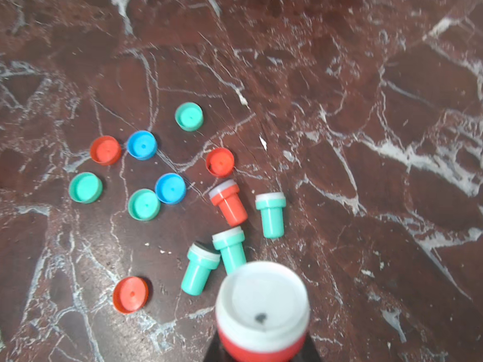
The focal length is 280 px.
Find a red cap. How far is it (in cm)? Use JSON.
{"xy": [106, 148], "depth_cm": 27.5}
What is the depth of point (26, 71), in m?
0.31
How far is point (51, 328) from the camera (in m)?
0.23
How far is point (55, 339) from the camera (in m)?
0.23
